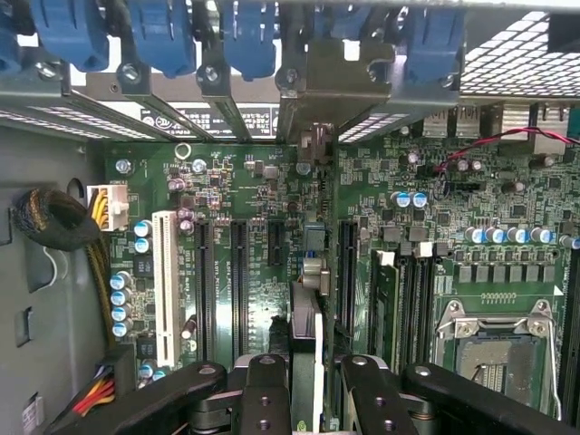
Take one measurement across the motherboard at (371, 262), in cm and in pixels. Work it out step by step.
True span ≈ 27.5 cm
Edges: (110, 237), (568, 281)
Span in the image = √((568 - 110)² + (281 - 237)²) = 460 px
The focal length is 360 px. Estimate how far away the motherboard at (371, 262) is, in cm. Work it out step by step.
Distance from the camera = focal length × true span / span in the image = 360 × 27.5 / 460 = 21.5 cm
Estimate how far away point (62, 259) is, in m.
0.161
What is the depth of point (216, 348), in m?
0.210
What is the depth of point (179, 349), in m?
0.207
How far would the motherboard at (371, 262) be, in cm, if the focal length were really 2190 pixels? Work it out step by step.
Distance from the camera = focal length × true span / span in the image = 2190 × 27.5 / 460 = 130.9 cm
